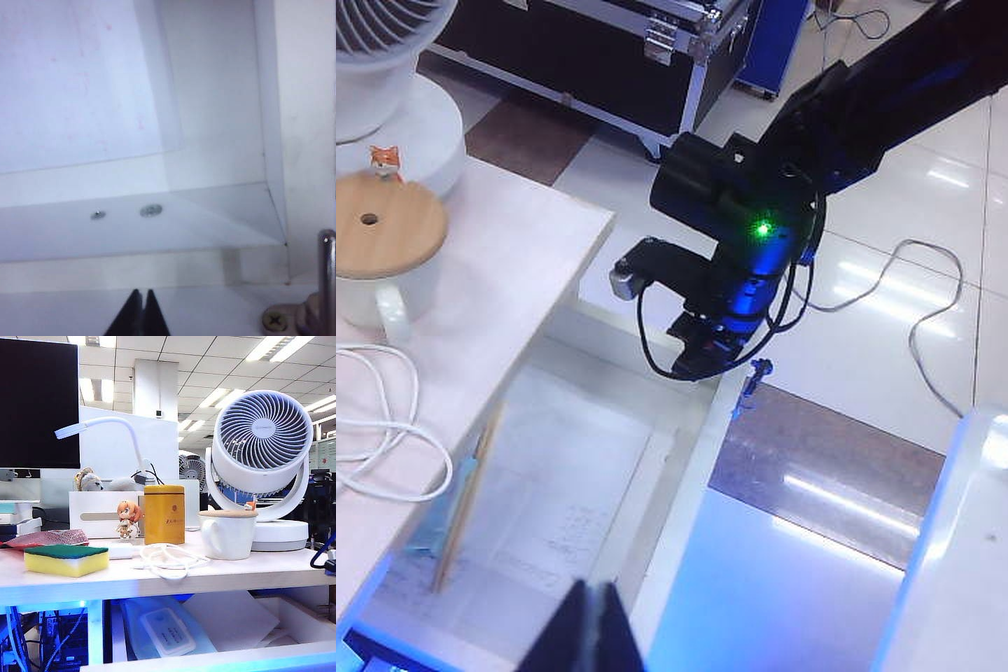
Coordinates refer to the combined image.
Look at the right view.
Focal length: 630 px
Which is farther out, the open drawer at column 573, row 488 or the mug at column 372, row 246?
The open drawer.
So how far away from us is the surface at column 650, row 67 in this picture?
1.703 m.
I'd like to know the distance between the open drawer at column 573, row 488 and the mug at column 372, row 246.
0.301 m.
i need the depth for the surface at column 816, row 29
2.677 m.
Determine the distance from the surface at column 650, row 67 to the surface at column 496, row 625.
1.514 m.
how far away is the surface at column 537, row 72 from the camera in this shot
1.826 m.
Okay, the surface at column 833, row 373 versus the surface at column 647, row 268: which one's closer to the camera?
The surface at column 647, row 268.
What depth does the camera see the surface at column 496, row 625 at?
0.536 m.
